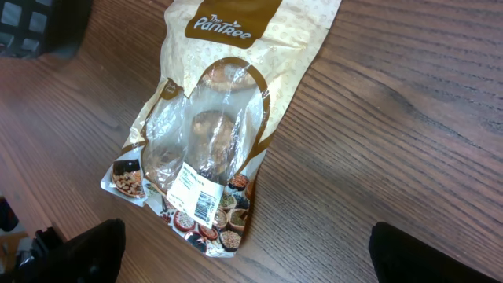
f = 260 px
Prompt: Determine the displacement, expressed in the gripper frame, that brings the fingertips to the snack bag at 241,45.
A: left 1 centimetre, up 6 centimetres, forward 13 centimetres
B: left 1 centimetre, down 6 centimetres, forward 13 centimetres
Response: A

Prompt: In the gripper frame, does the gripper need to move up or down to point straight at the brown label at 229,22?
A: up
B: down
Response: A

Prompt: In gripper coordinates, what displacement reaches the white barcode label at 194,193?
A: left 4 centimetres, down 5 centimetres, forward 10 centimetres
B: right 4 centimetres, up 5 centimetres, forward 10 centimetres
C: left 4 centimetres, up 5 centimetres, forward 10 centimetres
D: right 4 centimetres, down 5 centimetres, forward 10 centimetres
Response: A

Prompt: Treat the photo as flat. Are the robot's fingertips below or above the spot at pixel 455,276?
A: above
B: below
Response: A

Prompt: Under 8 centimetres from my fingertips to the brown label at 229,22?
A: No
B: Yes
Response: A

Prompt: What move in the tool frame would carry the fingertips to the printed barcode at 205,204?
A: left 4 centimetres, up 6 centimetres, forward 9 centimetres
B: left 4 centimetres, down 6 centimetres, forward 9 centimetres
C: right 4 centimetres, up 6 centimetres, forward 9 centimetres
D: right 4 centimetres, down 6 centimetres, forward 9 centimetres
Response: B

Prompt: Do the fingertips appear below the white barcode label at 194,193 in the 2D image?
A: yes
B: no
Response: A

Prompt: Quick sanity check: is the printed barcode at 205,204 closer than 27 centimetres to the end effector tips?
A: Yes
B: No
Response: A

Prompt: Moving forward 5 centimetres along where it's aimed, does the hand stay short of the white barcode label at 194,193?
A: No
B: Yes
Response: B

